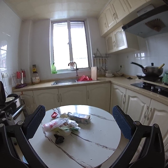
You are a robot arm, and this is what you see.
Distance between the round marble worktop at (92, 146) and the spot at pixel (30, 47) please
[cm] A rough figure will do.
185 cm
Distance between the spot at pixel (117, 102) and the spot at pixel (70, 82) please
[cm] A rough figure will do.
81 cm
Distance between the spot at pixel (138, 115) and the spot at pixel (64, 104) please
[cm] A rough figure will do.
100 cm
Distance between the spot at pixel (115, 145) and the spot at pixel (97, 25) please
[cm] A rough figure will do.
213 cm
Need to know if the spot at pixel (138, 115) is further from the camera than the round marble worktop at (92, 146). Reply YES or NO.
YES
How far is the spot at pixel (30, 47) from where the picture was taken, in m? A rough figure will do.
1.27 m
